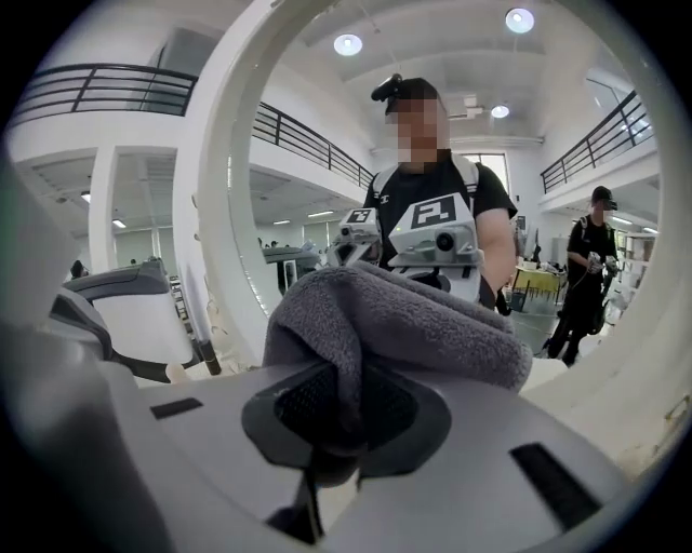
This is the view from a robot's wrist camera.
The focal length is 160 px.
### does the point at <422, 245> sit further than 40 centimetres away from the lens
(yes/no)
No.

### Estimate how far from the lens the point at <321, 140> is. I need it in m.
3.118 metres or so.

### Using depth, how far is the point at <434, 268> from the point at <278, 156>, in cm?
Looks like 325.4 centimetres.

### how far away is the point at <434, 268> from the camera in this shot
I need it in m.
About 0.158 metres.

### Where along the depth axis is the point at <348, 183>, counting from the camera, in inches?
I'd say 159.7 inches.

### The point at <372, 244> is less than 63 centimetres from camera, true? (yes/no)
Yes.

